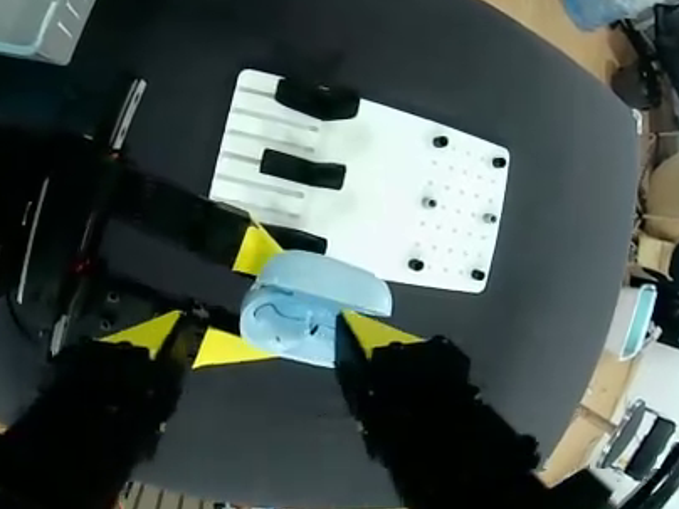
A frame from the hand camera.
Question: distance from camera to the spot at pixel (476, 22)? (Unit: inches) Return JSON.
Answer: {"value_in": 13.0}

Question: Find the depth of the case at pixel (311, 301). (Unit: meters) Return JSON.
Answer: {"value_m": 0.124}

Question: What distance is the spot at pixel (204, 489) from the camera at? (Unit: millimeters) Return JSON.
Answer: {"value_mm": 342}

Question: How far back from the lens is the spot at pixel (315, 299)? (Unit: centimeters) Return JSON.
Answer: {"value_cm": 12.1}

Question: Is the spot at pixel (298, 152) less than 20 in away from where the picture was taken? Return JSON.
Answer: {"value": true}

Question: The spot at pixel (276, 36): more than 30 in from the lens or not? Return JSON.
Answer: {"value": false}

